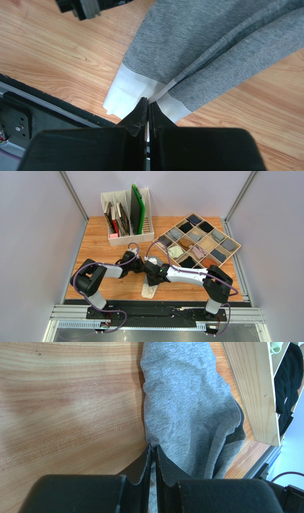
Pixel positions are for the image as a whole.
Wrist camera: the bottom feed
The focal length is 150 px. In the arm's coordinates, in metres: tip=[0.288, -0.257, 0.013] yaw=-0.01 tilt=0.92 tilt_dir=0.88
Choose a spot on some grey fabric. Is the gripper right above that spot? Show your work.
Grey fabric: pixel (185, 406)
Going straight down, the gripper lands at: (149, 447)
Gap right in the image ~ 0.039 m
Gap up in the image ~ 0.040 m
Image right, in the arm's axes = (cos(yaw), sin(yaw)) = (cos(-0.01), sin(-0.01)) = (1.000, -0.010)
Image up, in the arm's axes = (-sin(yaw), cos(yaw)) = (0.010, 1.000)
Move = gap right * image right + gap up * image up = 0.039 * (1.000, -0.010) + 0.040 * (0.010, 1.000) = (0.039, 0.040) m
Goal = tip + move = (0.288, -0.257) + (0.039, 0.040) = (0.327, -0.217) m
Length of the move = sqrt(0.039**2 + 0.040**2) = 0.056 m
Lined up (within 0.02 m)? 0.056 >= 0.02, so no
